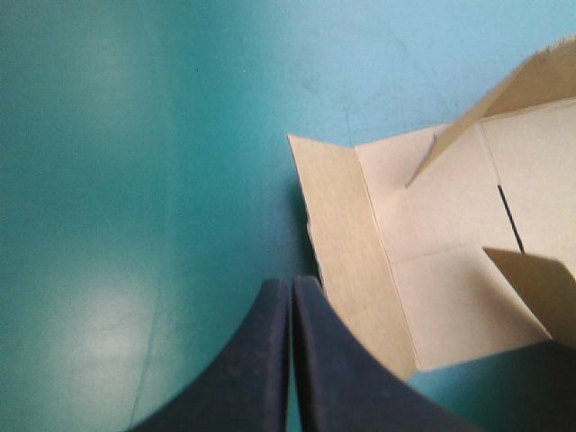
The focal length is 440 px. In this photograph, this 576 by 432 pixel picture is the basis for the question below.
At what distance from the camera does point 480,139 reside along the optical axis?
35.8cm

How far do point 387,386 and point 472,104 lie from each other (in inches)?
14.06

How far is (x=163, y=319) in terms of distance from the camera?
35.4 cm

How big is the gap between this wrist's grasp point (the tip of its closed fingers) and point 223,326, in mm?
253

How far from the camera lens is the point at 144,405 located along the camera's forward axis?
13.53 inches

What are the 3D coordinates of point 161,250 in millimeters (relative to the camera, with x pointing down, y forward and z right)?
(47, 367, -101)

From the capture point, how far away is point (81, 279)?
14.22 inches

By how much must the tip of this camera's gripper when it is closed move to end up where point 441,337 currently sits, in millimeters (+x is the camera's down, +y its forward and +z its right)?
(76, 214, 115)

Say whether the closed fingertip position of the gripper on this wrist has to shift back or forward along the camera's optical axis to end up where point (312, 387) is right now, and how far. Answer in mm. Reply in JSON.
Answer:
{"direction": "back", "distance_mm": 50}

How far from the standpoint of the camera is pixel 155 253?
367 millimetres

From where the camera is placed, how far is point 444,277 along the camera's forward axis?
34.7cm

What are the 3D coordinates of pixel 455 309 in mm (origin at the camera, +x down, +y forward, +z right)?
(87, 336, 129)

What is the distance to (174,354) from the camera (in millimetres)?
350

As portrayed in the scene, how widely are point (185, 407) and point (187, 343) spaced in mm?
309

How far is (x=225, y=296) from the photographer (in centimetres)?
36.0

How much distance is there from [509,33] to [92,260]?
40.2cm

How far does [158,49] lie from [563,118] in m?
0.341

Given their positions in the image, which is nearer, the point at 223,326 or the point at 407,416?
the point at 407,416

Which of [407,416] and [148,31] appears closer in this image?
[407,416]

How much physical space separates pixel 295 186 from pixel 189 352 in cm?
15.7

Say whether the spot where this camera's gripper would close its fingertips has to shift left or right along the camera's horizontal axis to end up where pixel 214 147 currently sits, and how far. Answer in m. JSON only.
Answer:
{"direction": "left", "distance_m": 0.062}

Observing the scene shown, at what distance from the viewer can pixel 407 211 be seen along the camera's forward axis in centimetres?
35.1

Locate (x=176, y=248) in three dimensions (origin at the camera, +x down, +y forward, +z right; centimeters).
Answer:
(4.5, 36.7, -8.9)

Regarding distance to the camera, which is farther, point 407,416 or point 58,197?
point 58,197
